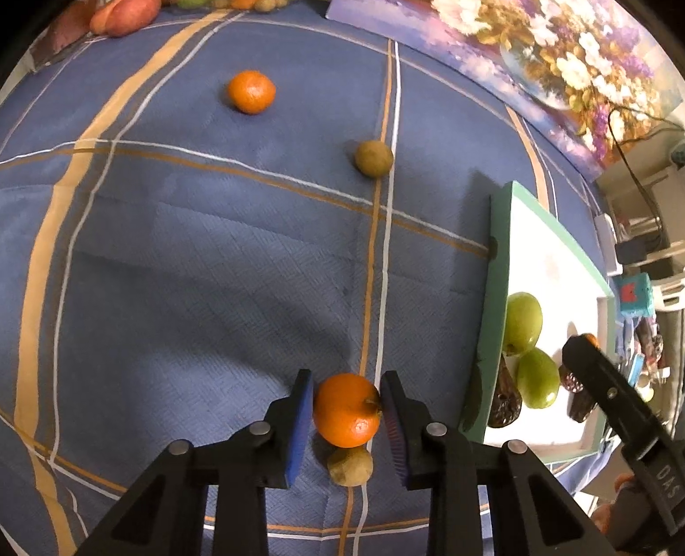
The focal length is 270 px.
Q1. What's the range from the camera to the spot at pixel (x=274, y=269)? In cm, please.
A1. 14.1 cm

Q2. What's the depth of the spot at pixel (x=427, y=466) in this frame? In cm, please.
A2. 5.9 cm

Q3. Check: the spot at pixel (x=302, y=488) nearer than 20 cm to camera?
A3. yes

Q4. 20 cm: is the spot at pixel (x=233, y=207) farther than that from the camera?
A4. no

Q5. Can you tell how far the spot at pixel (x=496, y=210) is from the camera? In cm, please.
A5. 20.0 cm

